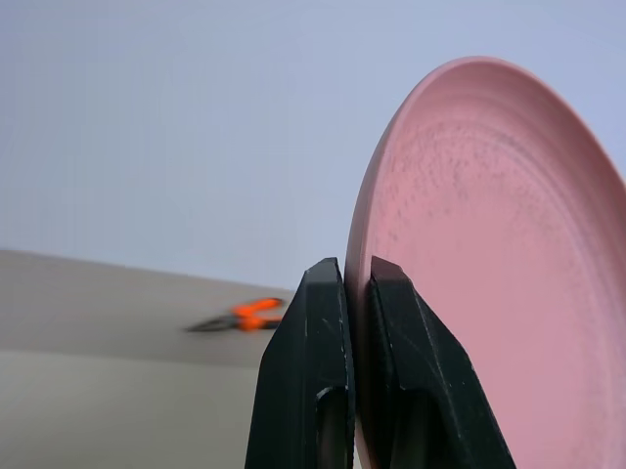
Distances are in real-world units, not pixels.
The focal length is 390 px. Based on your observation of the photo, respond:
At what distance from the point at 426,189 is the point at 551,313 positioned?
3.45 inches

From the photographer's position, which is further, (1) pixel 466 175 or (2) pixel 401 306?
(1) pixel 466 175

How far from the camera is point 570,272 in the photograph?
0.618 ft

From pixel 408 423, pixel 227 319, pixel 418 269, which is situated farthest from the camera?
pixel 227 319

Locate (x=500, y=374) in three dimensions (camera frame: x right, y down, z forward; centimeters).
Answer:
(7.0, 5.2, 14.4)

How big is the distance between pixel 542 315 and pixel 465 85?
0.104m

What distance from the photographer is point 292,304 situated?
0.075 meters

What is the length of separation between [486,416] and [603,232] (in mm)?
188

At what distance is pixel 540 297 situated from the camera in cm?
17.0

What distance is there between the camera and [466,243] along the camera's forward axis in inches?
5.91

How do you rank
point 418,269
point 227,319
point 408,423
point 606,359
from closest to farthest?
point 408,423 → point 418,269 → point 606,359 → point 227,319

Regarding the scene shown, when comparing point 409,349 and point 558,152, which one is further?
point 558,152

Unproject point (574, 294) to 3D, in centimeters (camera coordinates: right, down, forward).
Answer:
(12.7, 2.9, 18.6)

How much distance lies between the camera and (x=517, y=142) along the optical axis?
7.09 inches

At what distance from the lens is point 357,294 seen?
79 millimetres

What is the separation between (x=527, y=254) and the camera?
0.172 meters

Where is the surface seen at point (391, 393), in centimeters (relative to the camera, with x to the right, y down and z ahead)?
(1.2, 2.5, 6.1)

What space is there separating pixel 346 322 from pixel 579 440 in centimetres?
15.4

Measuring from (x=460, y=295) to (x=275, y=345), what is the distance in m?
0.094

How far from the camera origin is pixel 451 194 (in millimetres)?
152

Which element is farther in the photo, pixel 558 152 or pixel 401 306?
pixel 558 152

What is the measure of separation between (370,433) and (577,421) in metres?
0.144

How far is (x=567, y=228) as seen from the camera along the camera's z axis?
0.641 ft
